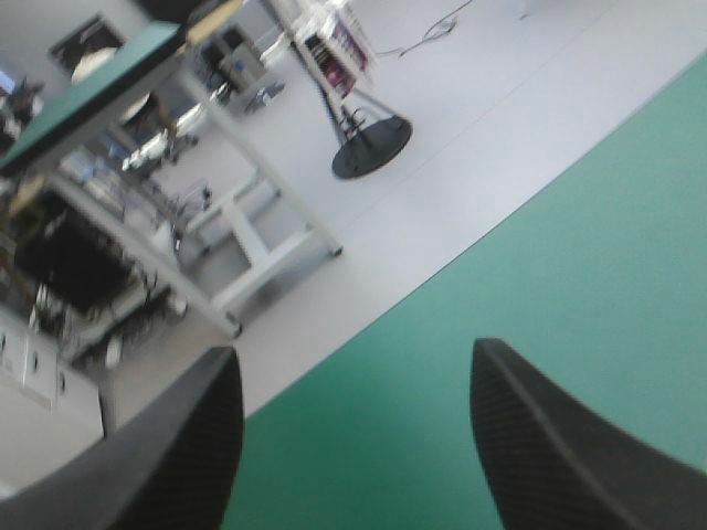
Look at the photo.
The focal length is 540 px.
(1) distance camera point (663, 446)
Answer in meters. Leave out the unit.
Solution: 0.388
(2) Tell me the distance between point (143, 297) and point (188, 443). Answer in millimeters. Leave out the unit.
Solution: 3472
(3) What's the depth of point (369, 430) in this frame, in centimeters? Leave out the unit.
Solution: 54.8
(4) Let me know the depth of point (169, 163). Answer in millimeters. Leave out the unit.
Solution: 5344
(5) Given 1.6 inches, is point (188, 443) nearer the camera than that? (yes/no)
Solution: No
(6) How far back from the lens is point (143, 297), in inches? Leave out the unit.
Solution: 130.7
